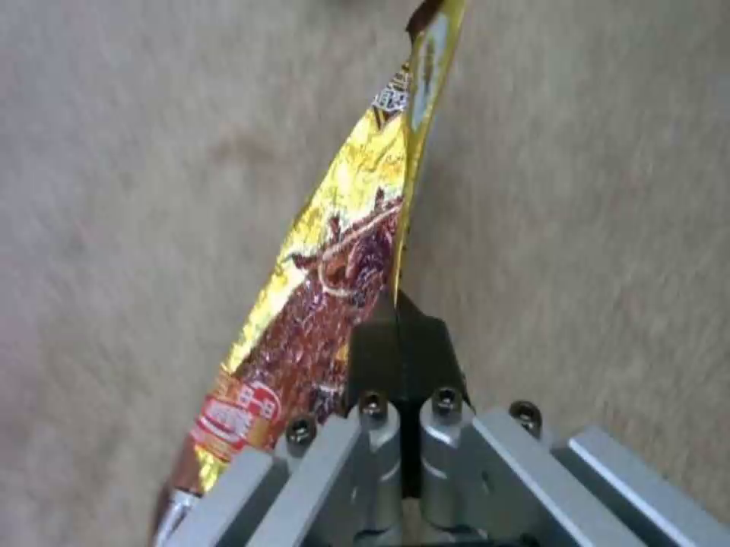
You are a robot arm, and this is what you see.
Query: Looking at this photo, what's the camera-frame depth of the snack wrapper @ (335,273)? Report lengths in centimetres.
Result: I'd say 15 centimetres.
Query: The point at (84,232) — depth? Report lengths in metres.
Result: About 0.18 metres.
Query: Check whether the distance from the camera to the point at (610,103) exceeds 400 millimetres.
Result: no
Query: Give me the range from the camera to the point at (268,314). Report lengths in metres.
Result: Roughly 0.15 metres from the viewpoint.
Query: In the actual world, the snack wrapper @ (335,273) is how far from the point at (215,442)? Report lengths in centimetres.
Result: Straight line: 6 centimetres.
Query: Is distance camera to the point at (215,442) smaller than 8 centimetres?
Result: no
